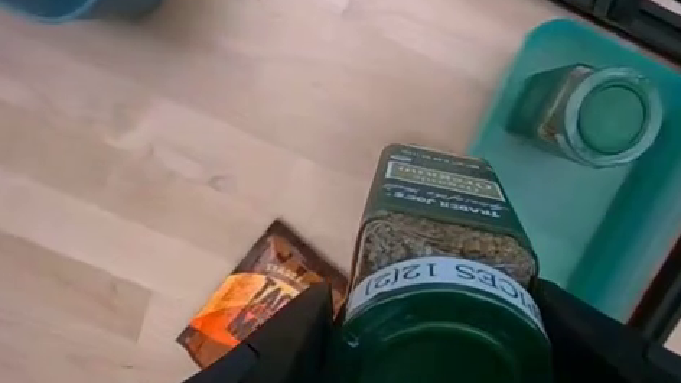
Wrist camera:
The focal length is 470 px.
Of pixel (263,349) and pixel (196,363), the more distant from the viewpoint is pixel (196,363).
Between the green jar at (439,291) and pixel (202,78), the greater distance from the camera belongs to pixel (202,78).
The distance from the camera to pixel (440,276) is 8.1 centimetres.
In the comparison between pixel (321,302) and pixel (585,132), the closer to the camera is pixel (321,302).
From the lens, pixel (667,283) is about 30.0 centimetres away.
